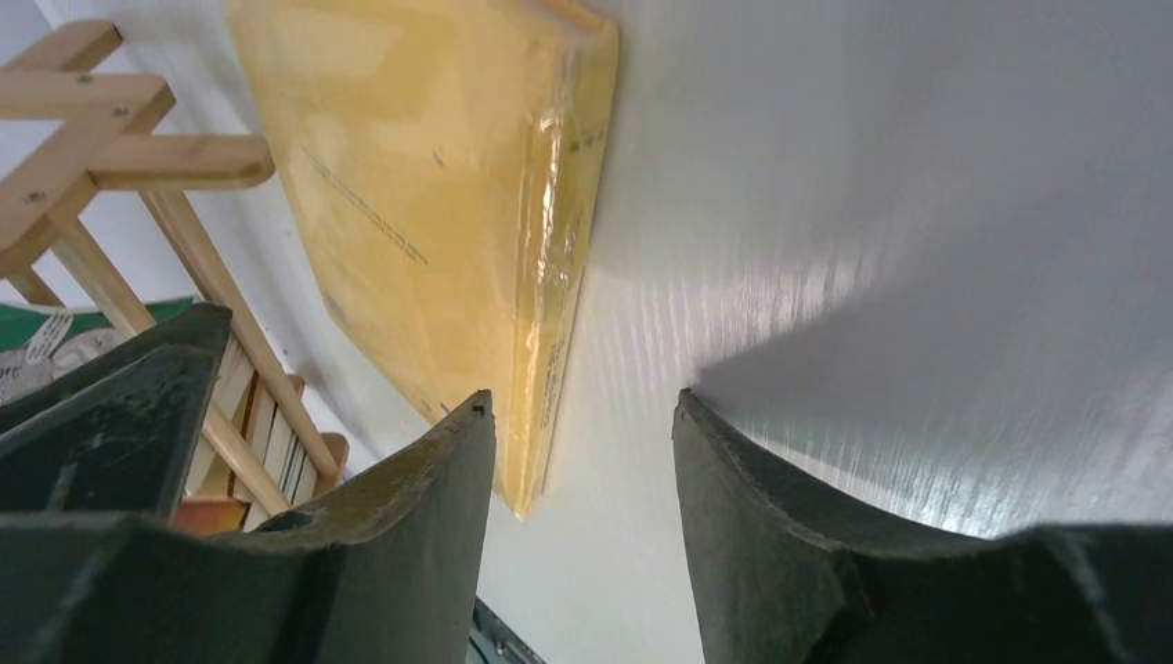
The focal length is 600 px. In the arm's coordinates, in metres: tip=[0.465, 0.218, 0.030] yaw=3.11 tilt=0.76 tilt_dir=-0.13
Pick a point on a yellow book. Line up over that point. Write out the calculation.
Yellow book: at (433, 100)
Spot straight below the gripper: (629, 362)
Error right in the picture ≈ -0.050 m
Error up in the picture ≈ 0.059 m
Picture right, in the arm's axes = (cos(yaw), sin(yaw)) = (cos(3.11), sin(3.11)) = (-1.000, 0.032)
Picture up, in the arm's axes = (-sin(yaw), cos(yaw)) = (-0.032, -1.000)
Move = error right · picture right + error up · picture up = -0.050 · (-1.000, 0.032) + 0.059 · (-0.032, -1.000) = (0.048, -0.061) m
Target = tip + move = (0.465, 0.218) + (0.048, -0.061) = (0.513, 0.157) m
Length of the move = √(0.048² + (-0.061)²) = 0.078 m
Lined up before moving (within 0.02 m)? 0.078 ≥ 0.02, so no
